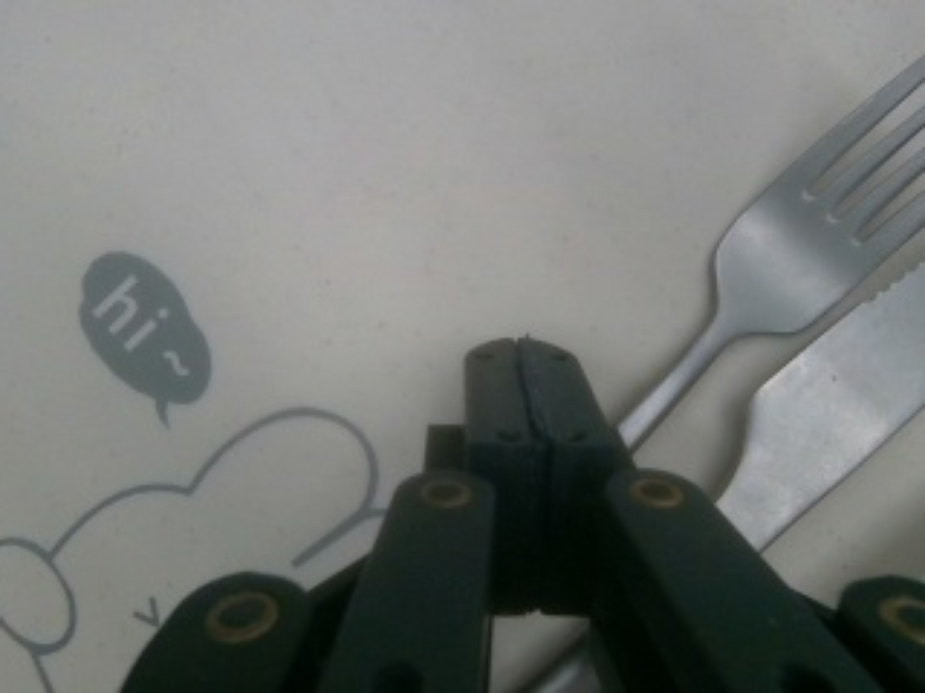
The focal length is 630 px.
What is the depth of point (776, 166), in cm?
11.8
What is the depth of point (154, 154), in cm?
11.9
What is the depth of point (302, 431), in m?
0.115
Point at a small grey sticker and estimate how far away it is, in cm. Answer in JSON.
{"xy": [145, 339], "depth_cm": 11.6}
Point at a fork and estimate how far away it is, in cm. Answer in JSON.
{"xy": [799, 252], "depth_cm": 11.7}
